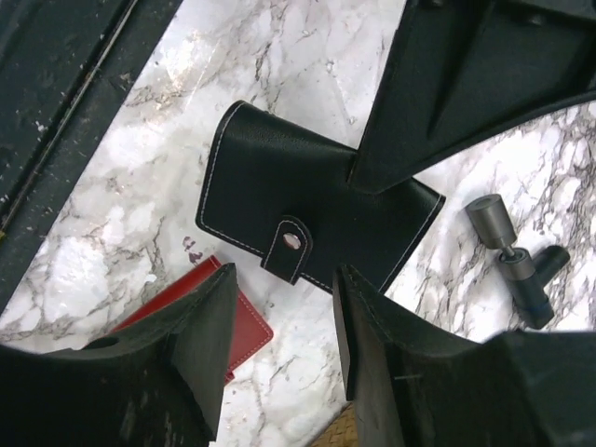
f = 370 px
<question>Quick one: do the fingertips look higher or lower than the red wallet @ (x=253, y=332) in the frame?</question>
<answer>Higher.</answer>
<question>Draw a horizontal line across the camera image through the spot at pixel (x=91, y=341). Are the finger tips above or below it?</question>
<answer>Above.</answer>
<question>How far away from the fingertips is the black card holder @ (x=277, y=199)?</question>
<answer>3.8 centimeters.</answer>
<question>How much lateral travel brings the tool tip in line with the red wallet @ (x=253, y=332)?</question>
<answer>Left by 2.7 centimeters.</answer>
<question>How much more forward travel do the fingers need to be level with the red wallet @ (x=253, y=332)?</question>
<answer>2.7 centimeters.</answer>
